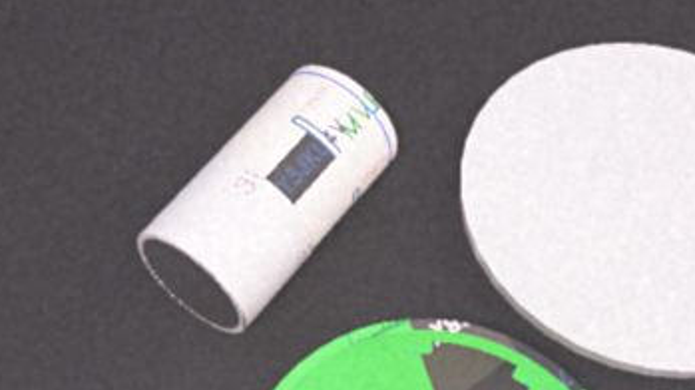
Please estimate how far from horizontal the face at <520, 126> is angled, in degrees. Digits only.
0
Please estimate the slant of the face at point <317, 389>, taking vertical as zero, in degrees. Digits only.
41
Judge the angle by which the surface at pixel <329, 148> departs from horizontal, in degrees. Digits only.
30
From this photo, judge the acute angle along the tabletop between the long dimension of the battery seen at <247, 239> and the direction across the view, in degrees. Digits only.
54
